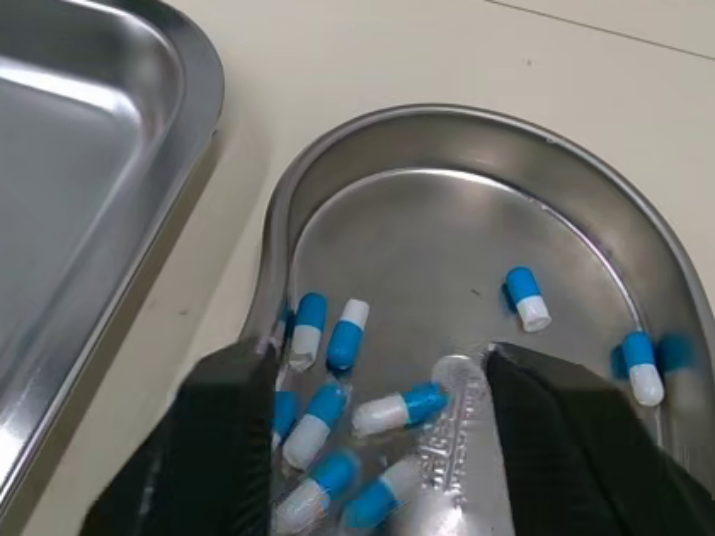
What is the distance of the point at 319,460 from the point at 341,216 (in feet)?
0.232

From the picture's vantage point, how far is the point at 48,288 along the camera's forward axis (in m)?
0.171

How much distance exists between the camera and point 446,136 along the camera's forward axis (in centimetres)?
20.1

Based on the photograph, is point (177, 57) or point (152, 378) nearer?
point (152, 378)

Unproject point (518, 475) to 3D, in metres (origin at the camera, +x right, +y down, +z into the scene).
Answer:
(0.023, 0.030, 0.093)

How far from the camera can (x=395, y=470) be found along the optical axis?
0.152 m

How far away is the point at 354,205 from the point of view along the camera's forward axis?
193mm

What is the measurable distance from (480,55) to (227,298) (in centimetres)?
14.1

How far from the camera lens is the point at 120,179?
0.195 meters

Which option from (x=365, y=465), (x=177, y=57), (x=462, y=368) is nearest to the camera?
(x=365, y=465)

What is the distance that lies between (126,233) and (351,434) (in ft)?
0.237

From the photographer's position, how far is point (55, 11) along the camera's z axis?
204mm

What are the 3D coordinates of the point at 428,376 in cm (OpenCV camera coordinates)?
(1.8, 2.8, 16.9)

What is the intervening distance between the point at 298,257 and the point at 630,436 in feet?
0.370

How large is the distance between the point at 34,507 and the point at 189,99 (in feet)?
0.374

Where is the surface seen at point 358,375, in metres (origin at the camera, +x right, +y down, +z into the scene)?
(0.000, 0.027, 0.164)

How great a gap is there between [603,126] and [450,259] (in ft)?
0.290

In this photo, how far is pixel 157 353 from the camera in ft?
0.526

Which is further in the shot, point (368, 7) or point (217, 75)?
point (368, 7)

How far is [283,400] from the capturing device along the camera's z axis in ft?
0.496

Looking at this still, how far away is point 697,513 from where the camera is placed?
0.217 feet

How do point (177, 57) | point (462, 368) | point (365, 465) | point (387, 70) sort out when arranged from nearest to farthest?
1. point (365, 465)
2. point (462, 368)
3. point (177, 57)
4. point (387, 70)

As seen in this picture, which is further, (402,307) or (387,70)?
(387,70)
